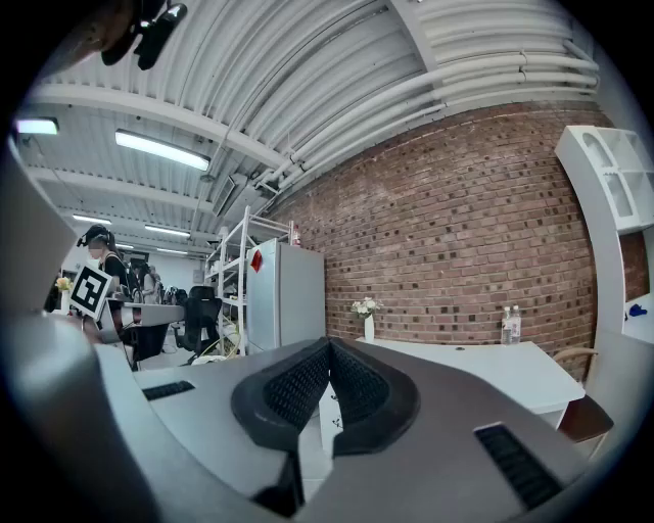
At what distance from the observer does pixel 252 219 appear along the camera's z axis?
167.0 cm

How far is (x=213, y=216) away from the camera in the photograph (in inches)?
123.78

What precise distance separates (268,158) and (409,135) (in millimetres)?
1603

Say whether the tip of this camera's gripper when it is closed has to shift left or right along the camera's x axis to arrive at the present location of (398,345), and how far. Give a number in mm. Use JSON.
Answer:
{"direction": "right", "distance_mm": 469}

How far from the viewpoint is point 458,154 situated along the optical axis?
832 millimetres

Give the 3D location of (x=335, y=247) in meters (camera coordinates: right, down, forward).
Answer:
(0.049, -0.141, 1.499)

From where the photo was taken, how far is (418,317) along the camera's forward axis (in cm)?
95.4

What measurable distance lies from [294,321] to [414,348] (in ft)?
2.845

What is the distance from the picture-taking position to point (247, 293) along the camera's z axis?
1289 millimetres

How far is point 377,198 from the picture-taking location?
4.144ft

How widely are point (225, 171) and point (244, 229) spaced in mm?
1423

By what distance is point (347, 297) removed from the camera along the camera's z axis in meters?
1.344

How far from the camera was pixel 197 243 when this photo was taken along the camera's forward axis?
421.4cm

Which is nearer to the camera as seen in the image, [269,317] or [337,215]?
[269,317]

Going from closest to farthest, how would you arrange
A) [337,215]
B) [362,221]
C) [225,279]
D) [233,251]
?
1. [362,221]
2. [337,215]
3. [225,279]
4. [233,251]

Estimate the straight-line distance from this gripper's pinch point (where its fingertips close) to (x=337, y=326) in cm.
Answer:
138.0

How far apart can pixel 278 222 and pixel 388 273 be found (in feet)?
6.022

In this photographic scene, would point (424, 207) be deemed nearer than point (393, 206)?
Yes

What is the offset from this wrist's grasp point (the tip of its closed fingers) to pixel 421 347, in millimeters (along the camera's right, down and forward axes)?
(597, 506, 730)

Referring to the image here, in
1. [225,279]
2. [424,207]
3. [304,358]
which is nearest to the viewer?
[304,358]

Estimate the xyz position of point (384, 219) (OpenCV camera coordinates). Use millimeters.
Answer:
(445, -354, 1202)

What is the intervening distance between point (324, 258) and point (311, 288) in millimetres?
391

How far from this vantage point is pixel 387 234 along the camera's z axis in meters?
1.174

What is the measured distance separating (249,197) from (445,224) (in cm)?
251.6

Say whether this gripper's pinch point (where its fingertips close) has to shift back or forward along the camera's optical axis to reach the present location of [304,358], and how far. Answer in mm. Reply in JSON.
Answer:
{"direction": "back", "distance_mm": 23}

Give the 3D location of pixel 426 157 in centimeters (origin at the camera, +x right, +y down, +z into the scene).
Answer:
(79.0, -86.0, 99.9)

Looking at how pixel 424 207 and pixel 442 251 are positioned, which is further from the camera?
pixel 424 207
